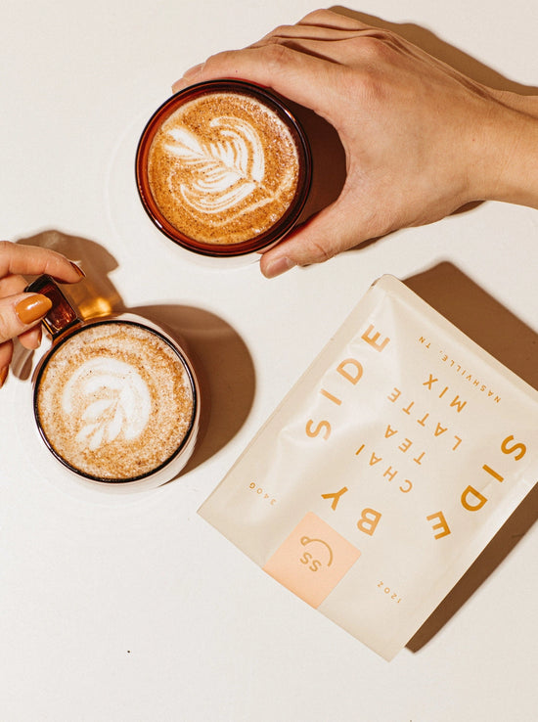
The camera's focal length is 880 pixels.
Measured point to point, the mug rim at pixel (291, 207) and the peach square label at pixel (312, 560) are 176 millimeters apart.
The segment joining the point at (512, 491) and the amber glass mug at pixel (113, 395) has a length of 208 millimeters.
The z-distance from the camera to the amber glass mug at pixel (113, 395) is 456 millimeters.
